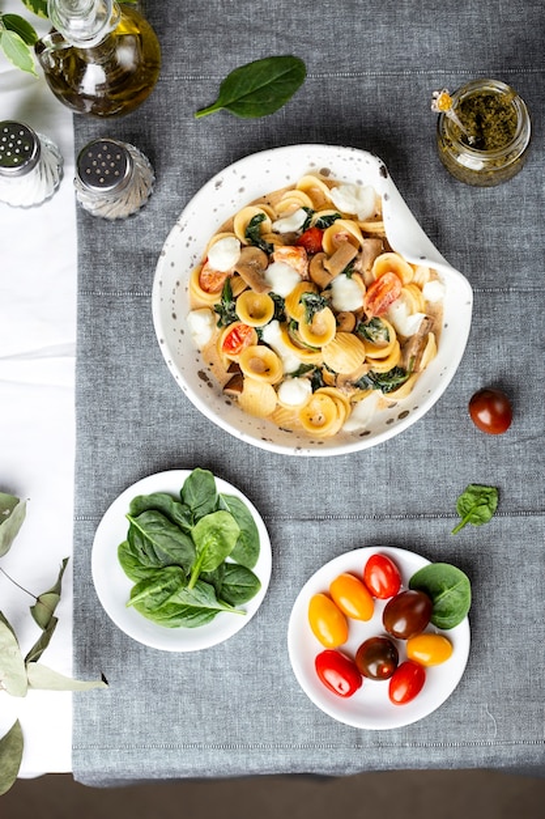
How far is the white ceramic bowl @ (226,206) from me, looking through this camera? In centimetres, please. Estimated at 93.6 cm.
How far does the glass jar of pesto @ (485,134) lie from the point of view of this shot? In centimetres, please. 92.0 cm from the camera.
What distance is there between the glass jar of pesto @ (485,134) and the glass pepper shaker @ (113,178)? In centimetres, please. Roughly 25.7 cm in a straight line.
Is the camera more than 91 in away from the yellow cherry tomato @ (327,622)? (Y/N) N
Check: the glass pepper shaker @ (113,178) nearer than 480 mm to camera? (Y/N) N
